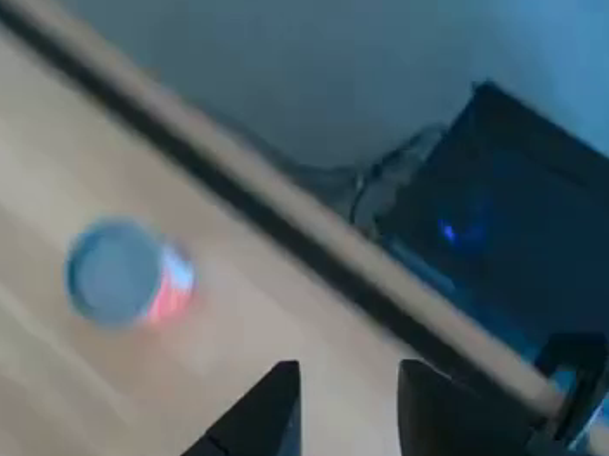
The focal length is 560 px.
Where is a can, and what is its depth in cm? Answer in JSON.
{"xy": [128, 268], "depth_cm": 33.5}
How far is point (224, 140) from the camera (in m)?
0.382
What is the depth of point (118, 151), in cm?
40.0
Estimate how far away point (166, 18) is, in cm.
130.4
